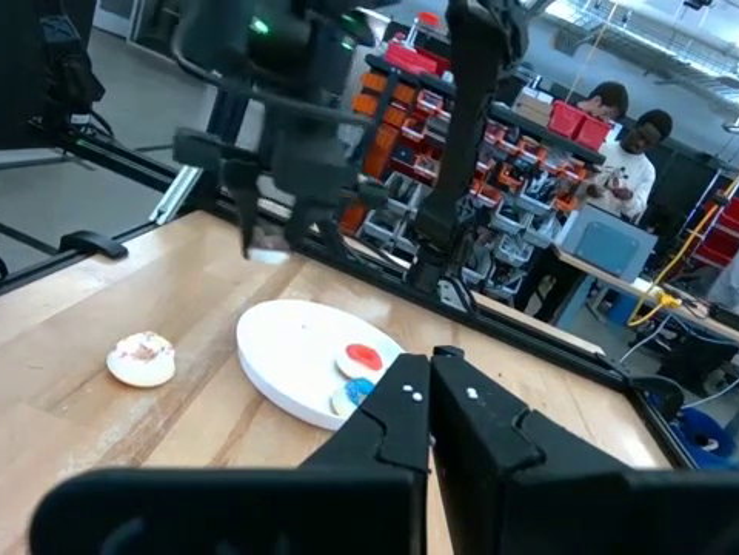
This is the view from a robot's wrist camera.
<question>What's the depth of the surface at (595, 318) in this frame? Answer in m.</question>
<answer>3.512</answer>
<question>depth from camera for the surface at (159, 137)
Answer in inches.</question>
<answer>122.8</answer>
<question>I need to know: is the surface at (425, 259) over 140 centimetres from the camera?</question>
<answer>no</answer>
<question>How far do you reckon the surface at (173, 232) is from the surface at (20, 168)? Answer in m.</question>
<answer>2.456</answer>
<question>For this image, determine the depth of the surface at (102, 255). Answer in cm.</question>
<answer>52.2</answer>
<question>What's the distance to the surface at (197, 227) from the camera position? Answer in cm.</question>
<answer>68.0</answer>
